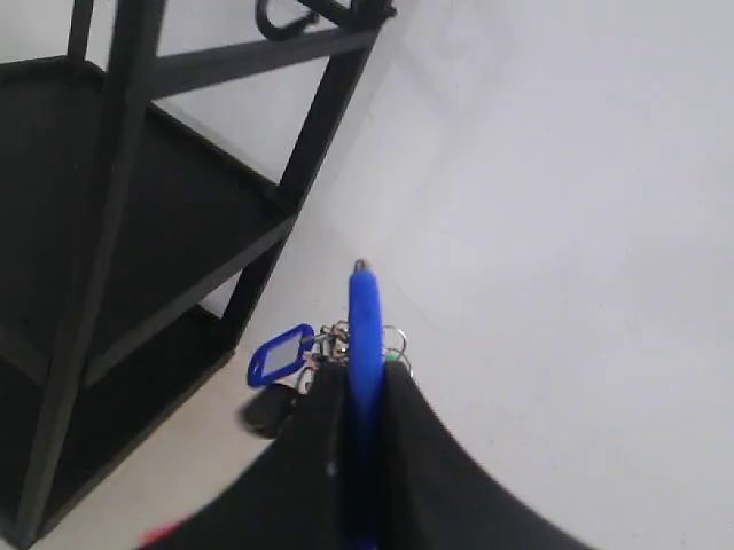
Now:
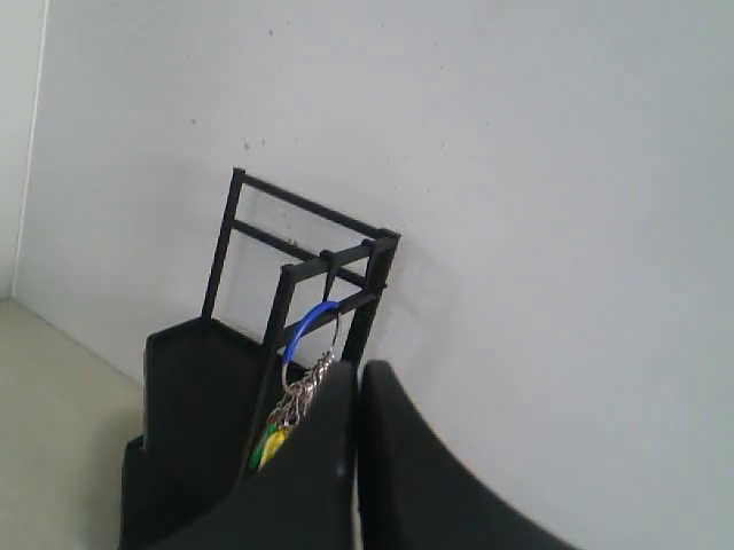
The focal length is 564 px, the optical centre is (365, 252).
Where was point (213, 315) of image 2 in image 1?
[88, 56]
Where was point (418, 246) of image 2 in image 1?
out of view
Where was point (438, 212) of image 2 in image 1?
out of view
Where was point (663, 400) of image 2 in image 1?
out of view
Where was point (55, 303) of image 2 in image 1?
out of view
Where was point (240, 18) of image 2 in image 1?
out of view
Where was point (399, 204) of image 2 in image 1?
out of view
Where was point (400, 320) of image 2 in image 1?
[399, 95]
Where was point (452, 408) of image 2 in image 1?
[458, 243]
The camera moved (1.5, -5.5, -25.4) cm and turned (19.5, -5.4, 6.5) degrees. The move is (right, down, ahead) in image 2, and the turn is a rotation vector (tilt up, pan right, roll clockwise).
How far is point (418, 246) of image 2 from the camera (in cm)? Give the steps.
Same point in image 1: out of view, so can't triangulate
Depth by eye ≈ 63.1 cm
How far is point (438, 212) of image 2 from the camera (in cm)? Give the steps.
Same point in image 1: out of view, so can't triangulate
Depth by eye ≈ 61.4 cm
